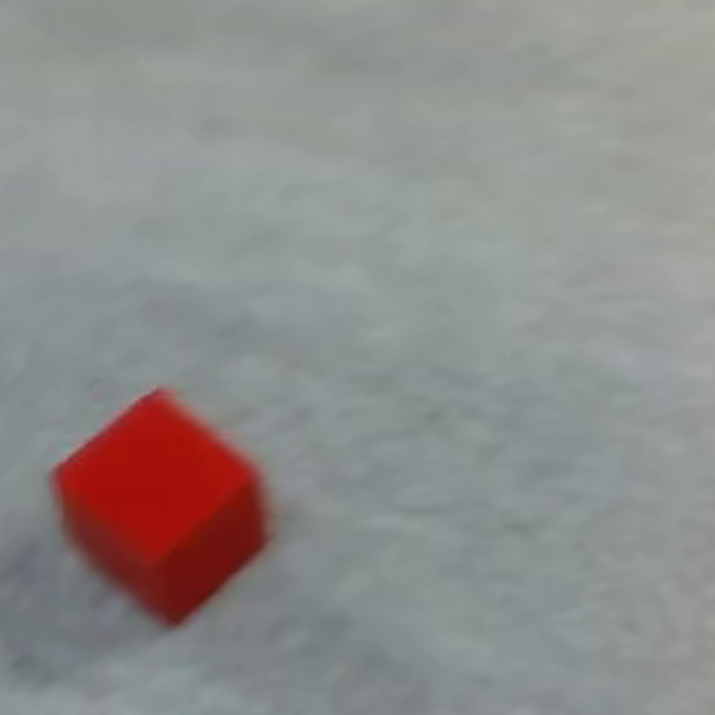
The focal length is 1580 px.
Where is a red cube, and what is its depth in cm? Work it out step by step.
Position in the image: (159, 497)
Edges: (97, 438), (233, 574)
Span in the image = sqrt((233 - 97)^2 + (574 - 438)^2) = 192 px
True span: about 5.2 cm
Depth = focal length * true span / span in the image = 1580 * 5.2 / 192 = 42.8 cm
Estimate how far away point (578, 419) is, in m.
0.458
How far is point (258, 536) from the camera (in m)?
0.428
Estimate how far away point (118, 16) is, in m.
0.553
